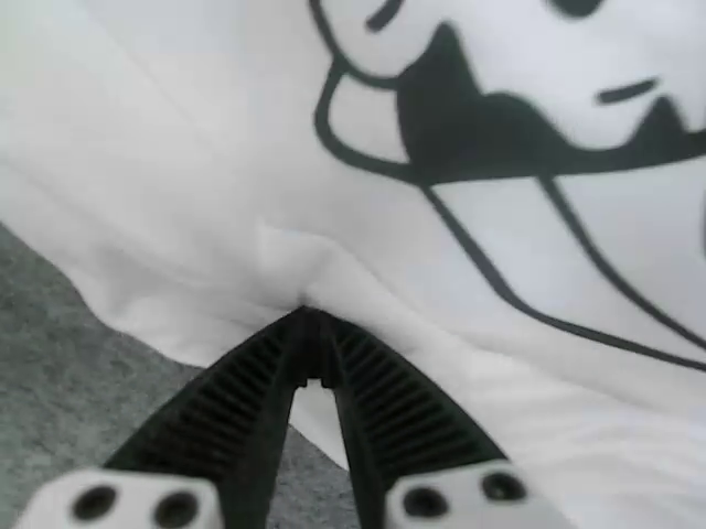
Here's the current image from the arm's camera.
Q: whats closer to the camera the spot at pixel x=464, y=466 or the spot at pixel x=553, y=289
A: spot at pixel x=464, y=466
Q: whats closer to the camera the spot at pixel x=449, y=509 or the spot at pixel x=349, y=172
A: spot at pixel x=449, y=509
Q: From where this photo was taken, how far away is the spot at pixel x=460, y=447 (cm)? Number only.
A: 8.7
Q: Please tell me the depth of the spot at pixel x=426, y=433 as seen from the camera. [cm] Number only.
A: 9.0
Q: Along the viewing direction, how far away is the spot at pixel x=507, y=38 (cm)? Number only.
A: 8.7
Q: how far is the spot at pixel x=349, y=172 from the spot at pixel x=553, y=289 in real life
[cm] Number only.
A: 5.3
